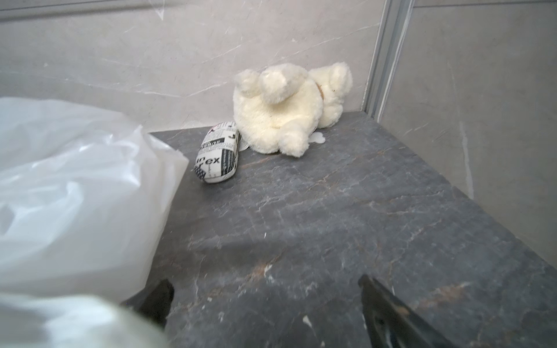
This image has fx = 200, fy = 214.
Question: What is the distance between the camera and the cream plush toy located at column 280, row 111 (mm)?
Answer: 311

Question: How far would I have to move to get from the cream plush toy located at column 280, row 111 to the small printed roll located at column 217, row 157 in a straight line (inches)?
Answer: 4.7

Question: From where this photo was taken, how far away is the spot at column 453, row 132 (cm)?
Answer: 32.4

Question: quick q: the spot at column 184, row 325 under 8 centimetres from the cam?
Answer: no

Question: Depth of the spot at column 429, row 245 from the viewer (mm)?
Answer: 203

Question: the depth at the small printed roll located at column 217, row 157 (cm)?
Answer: 28.3

